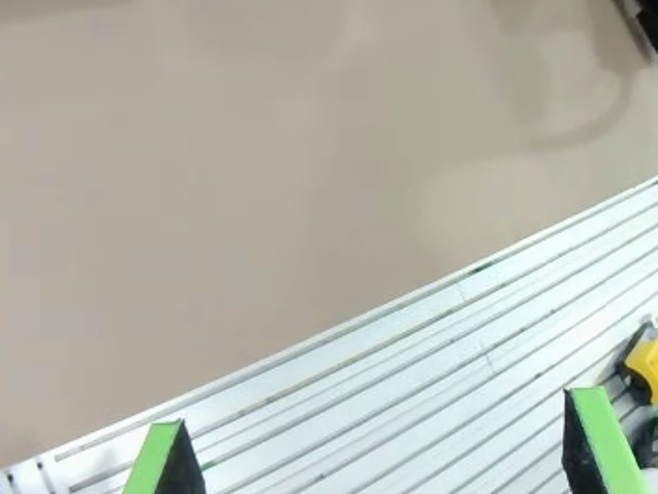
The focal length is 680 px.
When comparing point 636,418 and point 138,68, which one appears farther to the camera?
point 636,418

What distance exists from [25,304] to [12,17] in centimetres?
21.9

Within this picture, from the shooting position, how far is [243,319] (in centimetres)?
50.0

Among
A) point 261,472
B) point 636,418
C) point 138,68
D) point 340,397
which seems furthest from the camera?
point 636,418

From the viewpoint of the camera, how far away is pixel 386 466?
677 millimetres

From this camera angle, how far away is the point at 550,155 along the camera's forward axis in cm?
69.1

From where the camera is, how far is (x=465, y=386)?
74.0 cm

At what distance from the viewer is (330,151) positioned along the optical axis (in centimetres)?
56.6

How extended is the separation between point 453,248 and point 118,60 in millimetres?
331

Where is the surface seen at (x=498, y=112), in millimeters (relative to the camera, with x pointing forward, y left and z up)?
(669, -173, 137)

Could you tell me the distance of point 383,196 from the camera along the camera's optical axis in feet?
1.91

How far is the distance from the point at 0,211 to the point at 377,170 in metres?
0.31

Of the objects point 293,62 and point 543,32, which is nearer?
point 293,62

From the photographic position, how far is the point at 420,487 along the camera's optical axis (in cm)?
68.7

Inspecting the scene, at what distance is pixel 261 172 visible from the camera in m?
0.53

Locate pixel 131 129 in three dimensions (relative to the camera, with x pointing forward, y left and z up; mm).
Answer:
(491, 149, 87)

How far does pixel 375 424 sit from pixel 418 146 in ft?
0.94

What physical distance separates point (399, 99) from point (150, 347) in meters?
0.32

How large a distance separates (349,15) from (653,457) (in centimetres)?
69.0

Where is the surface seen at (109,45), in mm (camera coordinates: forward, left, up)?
(495, 173, 155)

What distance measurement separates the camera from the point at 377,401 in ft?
2.25

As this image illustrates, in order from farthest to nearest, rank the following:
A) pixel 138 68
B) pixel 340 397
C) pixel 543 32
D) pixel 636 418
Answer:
pixel 636 418 > pixel 543 32 > pixel 340 397 > pixel 138 68

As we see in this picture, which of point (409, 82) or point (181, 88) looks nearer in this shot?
point (181, 88)
